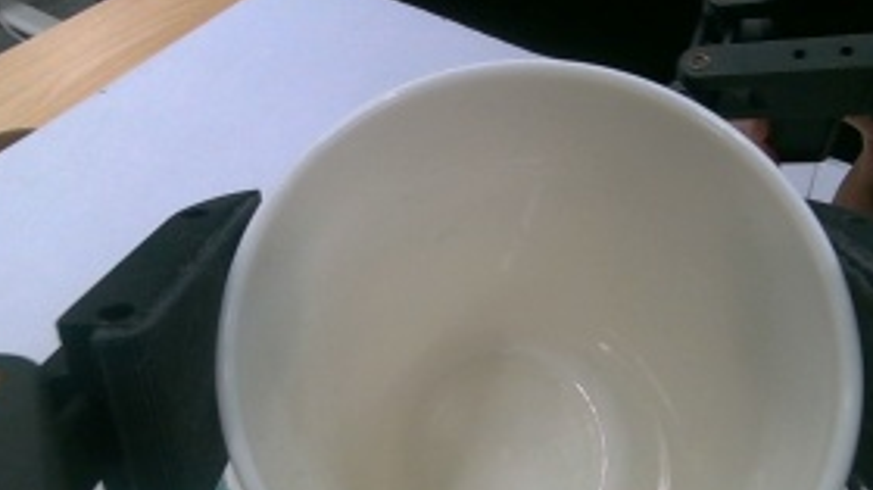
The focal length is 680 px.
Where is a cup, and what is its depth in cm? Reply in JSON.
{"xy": [544, 379], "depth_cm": 12.8}
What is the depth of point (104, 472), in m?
0.076
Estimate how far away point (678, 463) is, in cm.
10.5
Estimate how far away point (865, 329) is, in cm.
8.2
